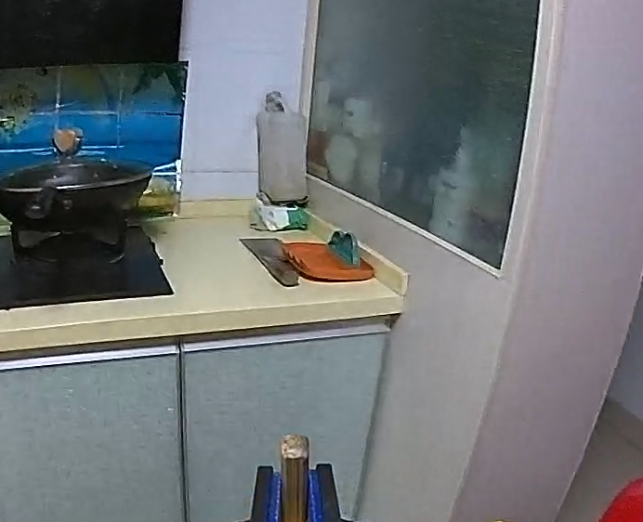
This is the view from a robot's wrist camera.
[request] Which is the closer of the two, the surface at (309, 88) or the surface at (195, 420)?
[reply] The surface at (195, 420)
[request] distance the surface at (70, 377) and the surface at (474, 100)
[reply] 0.754 m
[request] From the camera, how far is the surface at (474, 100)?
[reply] 0.829 m
